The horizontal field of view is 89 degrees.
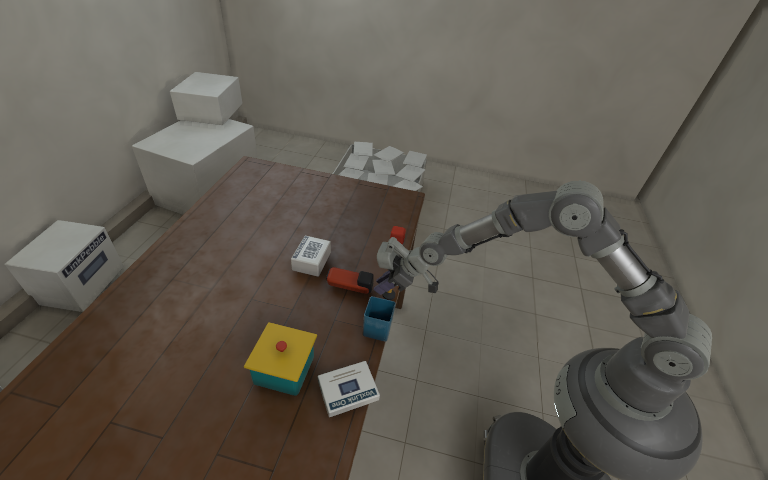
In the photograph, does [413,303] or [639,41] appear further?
[639,41]

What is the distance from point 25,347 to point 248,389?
1566 millimetres

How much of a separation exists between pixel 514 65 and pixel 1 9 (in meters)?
2.83

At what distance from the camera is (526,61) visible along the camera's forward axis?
2.81 meters

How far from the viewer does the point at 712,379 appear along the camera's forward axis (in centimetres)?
206.1

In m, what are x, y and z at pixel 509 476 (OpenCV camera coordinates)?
(0.442, 0.832, 1.385)

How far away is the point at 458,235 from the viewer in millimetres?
930

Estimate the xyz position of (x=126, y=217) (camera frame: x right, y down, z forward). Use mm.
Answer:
(-1623, -142, 2481)

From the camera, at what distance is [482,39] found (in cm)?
278.7

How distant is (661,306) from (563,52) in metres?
2.51

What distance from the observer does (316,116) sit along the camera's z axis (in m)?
3.47

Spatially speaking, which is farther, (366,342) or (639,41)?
(639,41)

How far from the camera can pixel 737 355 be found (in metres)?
1.99

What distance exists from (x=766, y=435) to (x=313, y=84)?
350.3 cm

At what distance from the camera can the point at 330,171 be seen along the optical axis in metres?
3.22

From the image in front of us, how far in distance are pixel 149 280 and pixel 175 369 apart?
36.9cm

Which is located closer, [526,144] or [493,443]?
[493,443]

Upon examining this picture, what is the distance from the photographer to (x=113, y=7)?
7.111ft

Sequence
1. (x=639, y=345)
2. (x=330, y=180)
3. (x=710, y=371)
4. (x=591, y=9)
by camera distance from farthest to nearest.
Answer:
(x=591, y=9), (x=710, y=371), (x=330, y=180), (x=639, y=345)

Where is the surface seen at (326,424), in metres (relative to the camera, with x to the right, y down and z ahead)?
(-0.145, 0.466, 0.993)

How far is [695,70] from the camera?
103.05 inches

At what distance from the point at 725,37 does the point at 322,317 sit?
9.996 ft

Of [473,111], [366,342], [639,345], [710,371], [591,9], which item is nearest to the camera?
[639,345]
